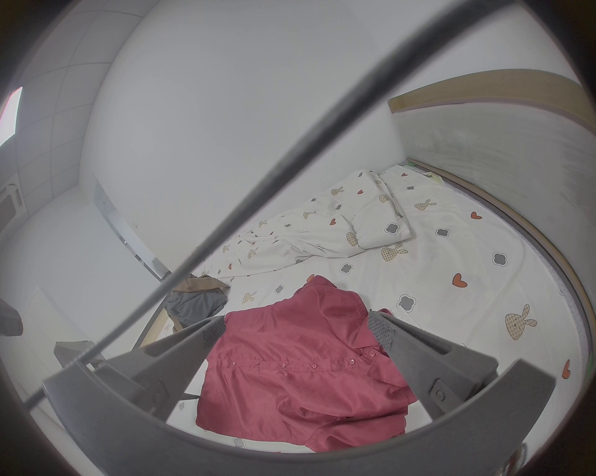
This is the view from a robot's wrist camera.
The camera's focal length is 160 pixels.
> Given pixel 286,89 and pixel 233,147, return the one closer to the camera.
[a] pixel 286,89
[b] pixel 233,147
[a]
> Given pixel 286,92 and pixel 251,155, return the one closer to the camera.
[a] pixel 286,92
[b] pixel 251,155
[a]
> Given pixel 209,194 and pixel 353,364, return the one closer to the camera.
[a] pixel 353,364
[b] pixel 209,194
[a]
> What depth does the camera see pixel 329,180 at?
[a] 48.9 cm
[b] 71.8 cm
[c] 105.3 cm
[c]
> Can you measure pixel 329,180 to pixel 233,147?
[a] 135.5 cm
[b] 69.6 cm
[b]
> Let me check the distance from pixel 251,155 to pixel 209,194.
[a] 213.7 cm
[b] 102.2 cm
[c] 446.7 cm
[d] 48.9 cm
[d]
